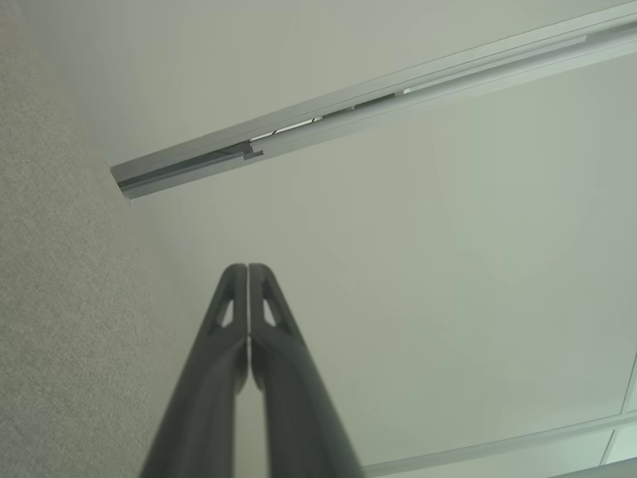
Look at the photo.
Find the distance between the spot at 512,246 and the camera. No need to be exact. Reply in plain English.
Along the camera's viewing axis, the spot at 512,246 is 34 inches out.
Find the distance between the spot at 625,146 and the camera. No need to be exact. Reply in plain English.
Along the camera's viewing axis, the spot at 625,146 is 31 inches out.
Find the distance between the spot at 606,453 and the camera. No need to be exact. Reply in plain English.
Along the camera's viewing axis, the spot at 606,453 is 53 inches out.
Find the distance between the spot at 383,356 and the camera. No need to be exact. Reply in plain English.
Along the camera's viewing axis, the spot at 383,356 is 38 inches out.
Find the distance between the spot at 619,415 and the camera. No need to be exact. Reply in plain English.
Along the camera's viewing axis, the spot at 619,415 is 49 inches out.
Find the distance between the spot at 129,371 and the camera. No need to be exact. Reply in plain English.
Along the camera's viewing axis, the spot at 129,371 is 11 inches out.
